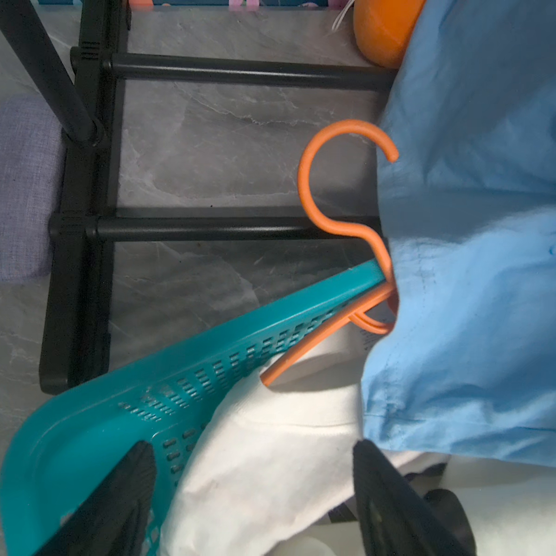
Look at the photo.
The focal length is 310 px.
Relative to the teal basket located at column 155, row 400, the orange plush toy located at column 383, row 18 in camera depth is farther.
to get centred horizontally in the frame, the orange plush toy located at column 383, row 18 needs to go left.
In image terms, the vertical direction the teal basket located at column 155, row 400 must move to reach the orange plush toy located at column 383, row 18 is up.
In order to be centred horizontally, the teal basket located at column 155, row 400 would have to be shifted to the right.
